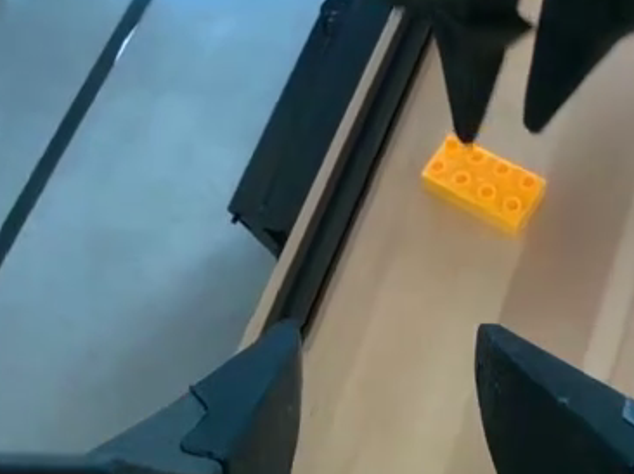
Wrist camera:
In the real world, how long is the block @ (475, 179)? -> 2.7 inches
